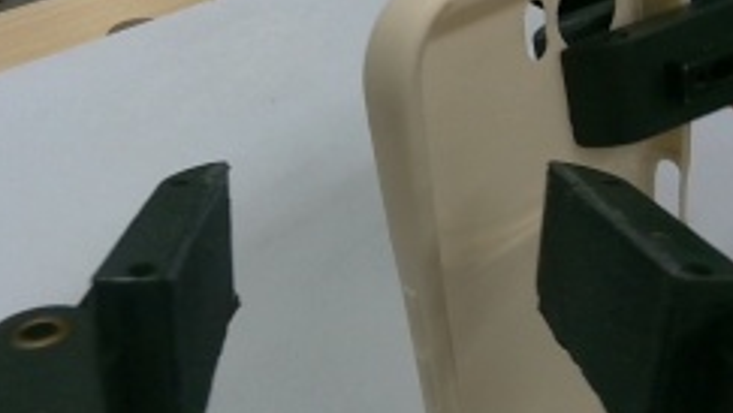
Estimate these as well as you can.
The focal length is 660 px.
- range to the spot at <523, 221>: 14.8 centimetres.
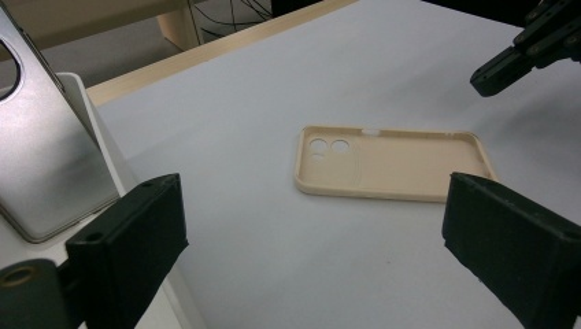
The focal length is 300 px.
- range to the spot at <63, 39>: 135.1 centimetres.
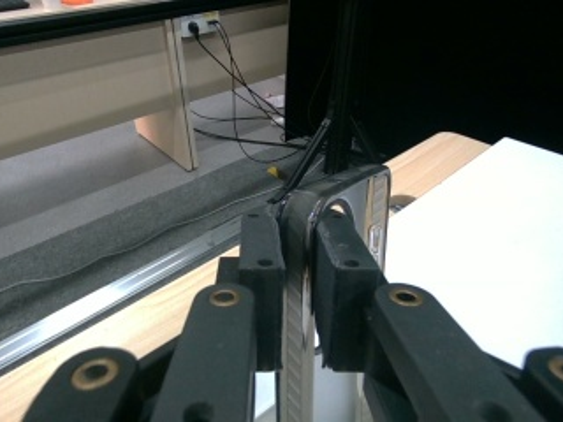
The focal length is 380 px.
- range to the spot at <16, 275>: 130.3 centimetres.
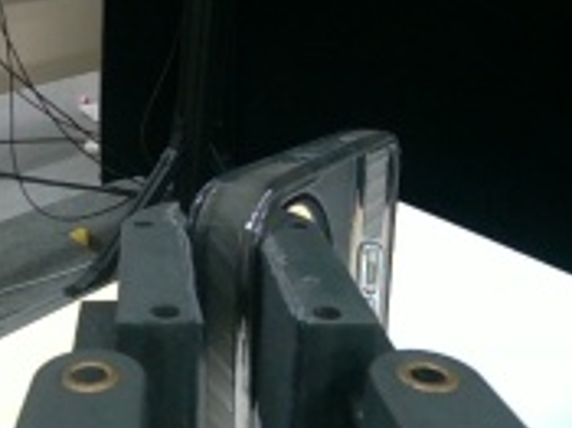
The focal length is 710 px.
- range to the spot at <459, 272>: 65.7 centimetres.
